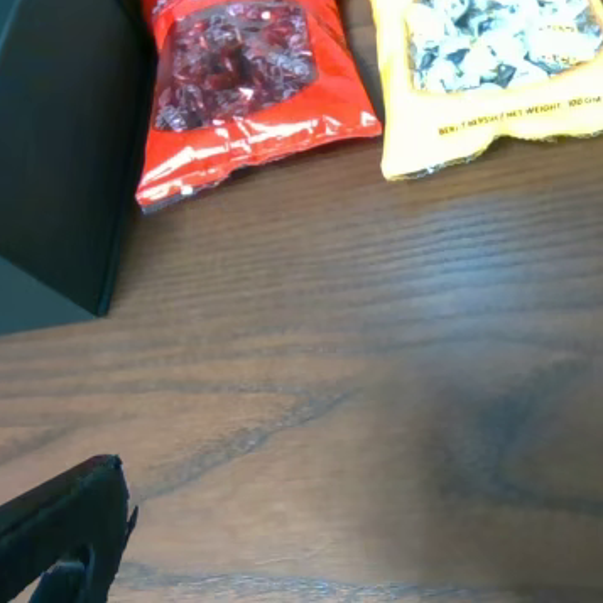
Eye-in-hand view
(1) Tell me how much farther the gripper must advance to line up with the yellow packet.
Solution: 6.7 inches.
(2) What horizontal-and-vertical displacement aligns the gripper with the yellow packet?
Solution: Right 1.9 inches, up 2.5 inches.
